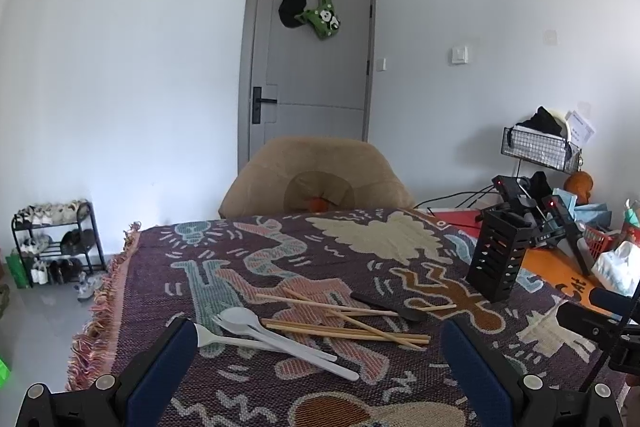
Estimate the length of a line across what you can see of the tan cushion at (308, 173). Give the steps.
True size ≈ 45.1 cm
Edges: (236, 178), (391, 169)
Size in pixels = sqrt((391 - 236)^2 + (178 - 169)^2) = 155 px
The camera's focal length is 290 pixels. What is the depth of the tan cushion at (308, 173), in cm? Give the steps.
Distance from the camera = focal length * true size / size in pixels = 290 * 45.1 / 155 = 84.4 cm
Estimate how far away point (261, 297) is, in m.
0.359
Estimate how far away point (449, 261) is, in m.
0.479
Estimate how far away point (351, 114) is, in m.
1.786
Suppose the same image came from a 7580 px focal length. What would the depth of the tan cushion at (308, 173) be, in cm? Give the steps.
Distance from the camera = focal length * true size / size in pixels = 7580 * 45.1 / 155 = 2205.5 cm
